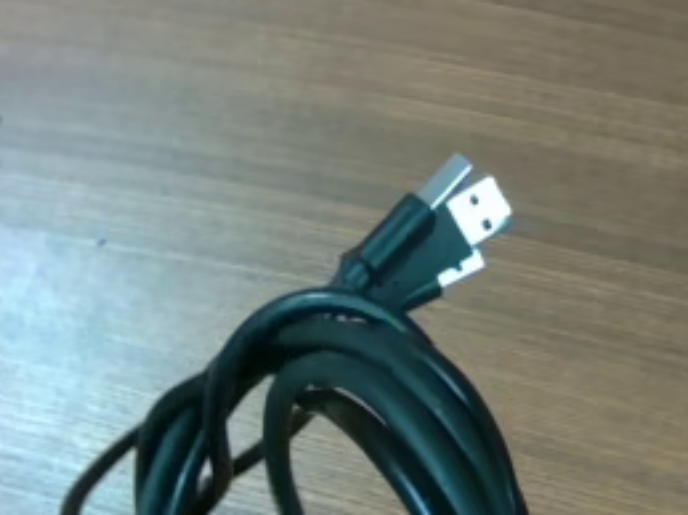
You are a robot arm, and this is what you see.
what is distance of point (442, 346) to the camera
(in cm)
about 39 cm
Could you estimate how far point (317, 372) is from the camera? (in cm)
about 11 cm
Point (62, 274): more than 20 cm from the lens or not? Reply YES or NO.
YES
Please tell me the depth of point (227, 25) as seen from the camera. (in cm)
about 49 cm
